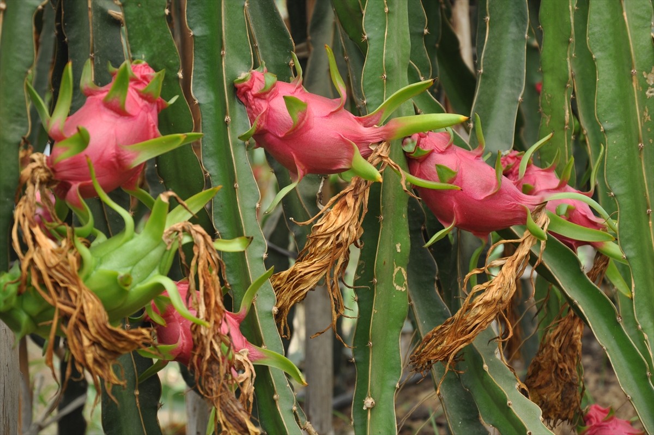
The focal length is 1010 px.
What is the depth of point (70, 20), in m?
0.743
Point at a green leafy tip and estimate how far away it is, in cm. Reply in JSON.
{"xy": [421, 124], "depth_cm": 68.0}
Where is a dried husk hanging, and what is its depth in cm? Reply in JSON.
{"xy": [66, 285], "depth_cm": 56.5}
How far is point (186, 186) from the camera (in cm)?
73.5
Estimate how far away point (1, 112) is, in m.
0.644
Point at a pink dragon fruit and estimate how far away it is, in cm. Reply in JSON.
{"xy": [324, 124], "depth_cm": 67.7}
